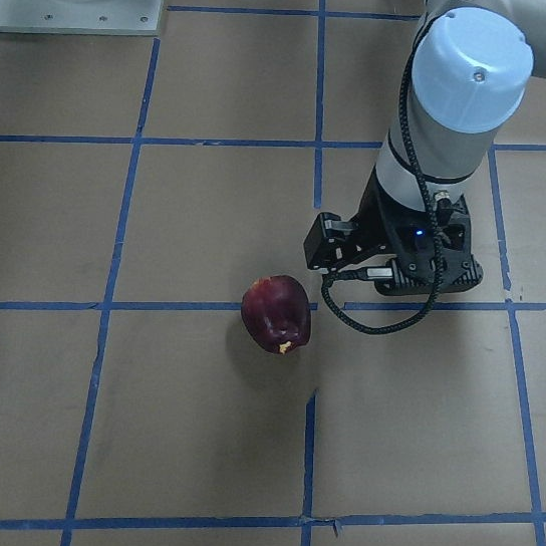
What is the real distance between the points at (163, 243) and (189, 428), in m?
0.24
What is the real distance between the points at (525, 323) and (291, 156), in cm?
37.9
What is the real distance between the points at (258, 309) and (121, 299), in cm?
19.2
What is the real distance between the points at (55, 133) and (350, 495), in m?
0.61
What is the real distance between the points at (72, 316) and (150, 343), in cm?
9.9
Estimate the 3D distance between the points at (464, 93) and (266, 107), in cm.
58.6
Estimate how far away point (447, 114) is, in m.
0.47
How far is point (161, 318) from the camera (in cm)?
83.5
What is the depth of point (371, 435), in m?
0.78
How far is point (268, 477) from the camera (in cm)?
75.1
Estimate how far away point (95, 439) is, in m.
0.77
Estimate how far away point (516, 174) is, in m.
0.96
